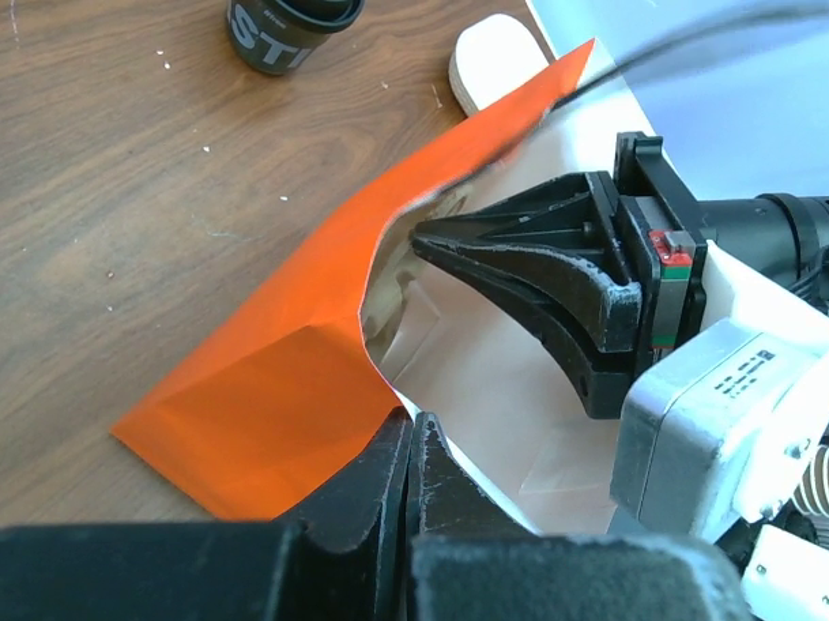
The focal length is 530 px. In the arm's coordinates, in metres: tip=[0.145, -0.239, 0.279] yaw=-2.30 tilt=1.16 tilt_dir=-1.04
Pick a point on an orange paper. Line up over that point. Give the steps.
Orange paper: at (237, 459)
Going straight down, the gripper lands at: (202, 435)
Error right in the picture ≈ -0.010 m, ignoring height (the point only appears right of the landing spot because of the viewpoint)
Error up in the picture ≈ -0.013 m
Picture right, in the arm's axes = (cos(yaw), sin(yaw)) = (cos(-2.30), sin(-2.30)) = (-0.666, -0.746)
Picture up, in the arm's axes = (-sin(yaw), cos(yaw)) = (0.746, -0.666)
Move = error right · picture right + error up · picture up = -0.010 · (-0.666, -0.746) + (-0.013) · (0.746, -0.666) = (-0.003, 0.016) m
Target = tip + move = (0.145, -0.239) + (-0.003, 0.016) = (0.142, -0.223) m
Distance to move = √((-0.003)² + 0.016²) = 0.016 m
Already lined up (within 0.02 m)? 0.016 < 0.02, so yes
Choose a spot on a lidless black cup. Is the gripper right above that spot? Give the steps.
Lidless black cup: at (274, 33)
Going straight down, the gripper lands at: (202, 435)
Error right in the picture ≈ 0.007 m
Error up in the picture ≈ 0.277 m
Picture right, in the arm's axes = (cos(yaw), sin(yaw)) = (cos(-2.30), sin(-2.30)) = (-0.666, -0.746)
Picture up, in the arm's axes = (-sin(yaw), cos(yaw)) = (0.746, -0.666)
Move = error right · picture right + error up · picture up = 0.007 · (-0.666, -0.746) + 0.277 · (0.746, -0.666) = (0.202, -0.190) m
Target = tip + move = (0.145, -0.239) + (0.202, -0.190) = (0.347, -0.429) m
Distance to move = √(0.202² + (-0.190)²) = 0.277 m
Lined up (within 0.02 m)? 0.277 ≥ 0.02, so no
